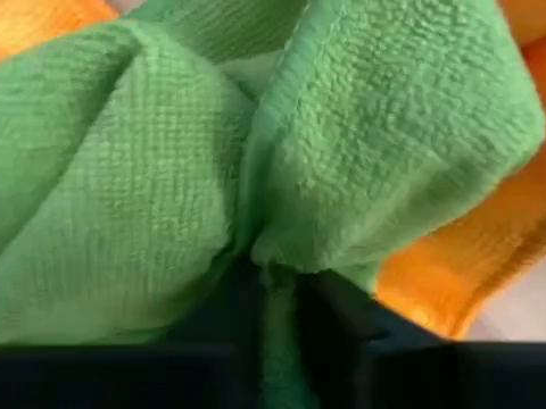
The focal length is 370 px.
Report the depth difference of the orange towel at x=477, y=261 with respect to the point at x=66, y=188. Measure in m. Digits only.

0.046

how far apart the orange towel at x=477, y=261 and the green towel at x=266, y=256
Measure in m. Digits only.

0.072

Guess how far the green towel at x=266, y=256 is from the lens. Measure in m. Digits only.

0.089

Between the point at x=66, y=188 and the point at x=170, y=83, how far is it in m? Digits only.

0.030

